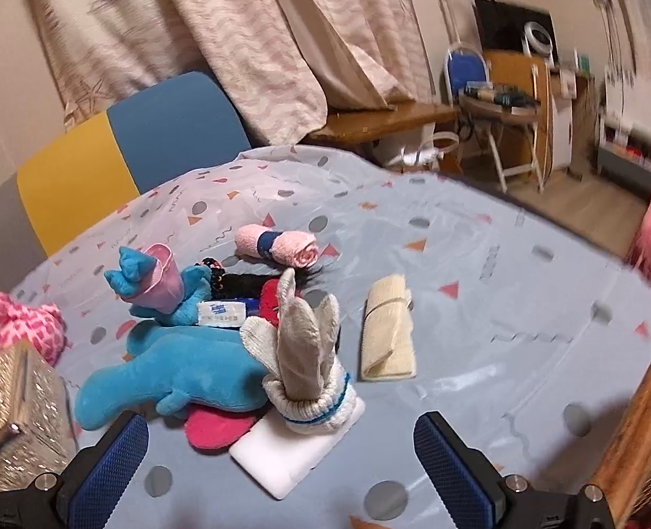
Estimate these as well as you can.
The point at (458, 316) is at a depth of 11.8 inches.
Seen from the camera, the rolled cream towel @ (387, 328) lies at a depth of 10.3 inches.
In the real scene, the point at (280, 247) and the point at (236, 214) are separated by 6.8 inches, point to point.
